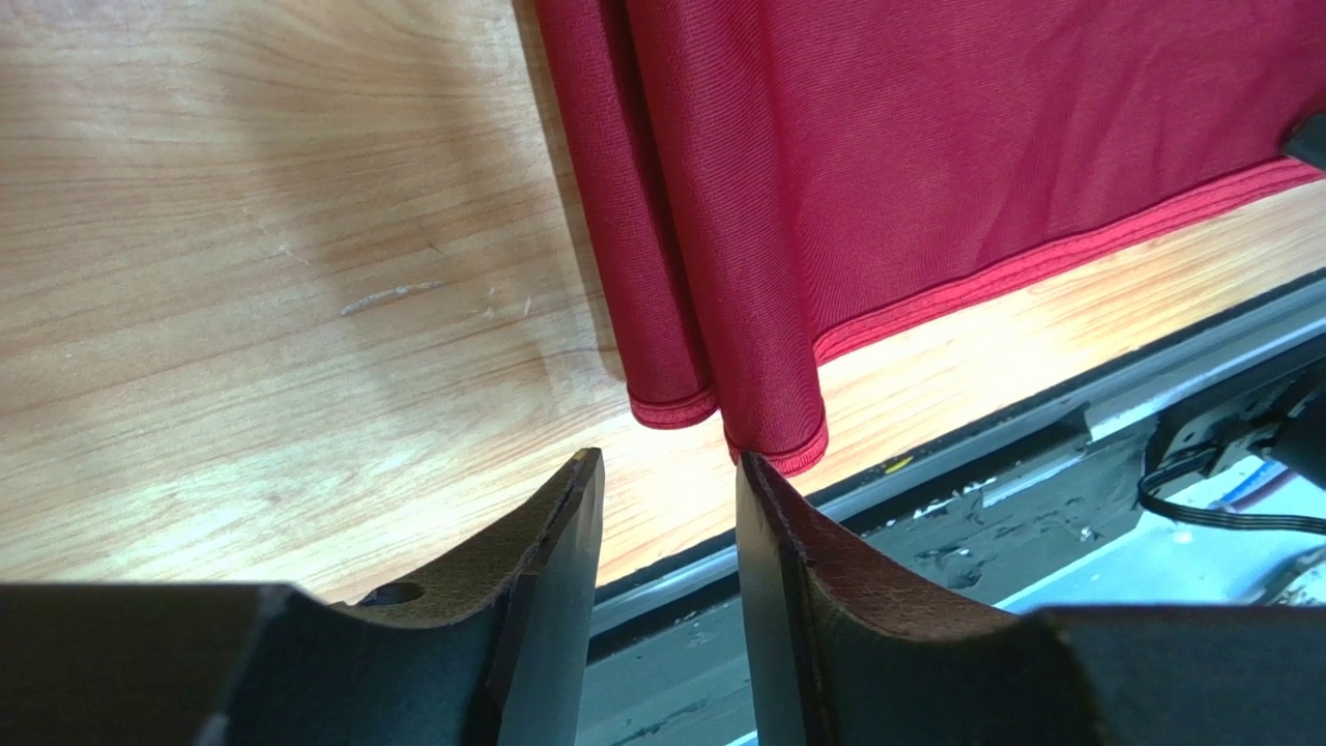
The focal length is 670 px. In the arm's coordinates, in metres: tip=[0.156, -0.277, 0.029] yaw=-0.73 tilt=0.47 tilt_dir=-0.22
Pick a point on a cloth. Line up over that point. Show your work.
Cloth: pixel (858, 159)
Going straight down, the gripper lands at: (649, 433)
Offset right in the image ≈ 0.055 m
Offset up in the image ≈ 0.054 m
Image right, in the arm's axes = (cos(yaw), sin(yaw)) = (cos(-0.73), sin(-0.73)) = (0.745, -0.667)
Image up, in the arm's axes = (-sin(yaw), cos(yaw)) = (0.667, 0.745)
Move = offset right * image right + offset up * image up = 0.055 * (0.745, -0.667) + 0.054 * (0.667, 0.745) = (0.077, 0.004) m
Goal = tip + move = (0.156, -0.277) + (0.077, 0.004) = (0.233, -0.273) m
Length of the move = sqrt(0.077^2 + 0.004^2) = 0.077 m
Lined up to begin with (within 0.02 m)? 0.077 >= 0.02, so no
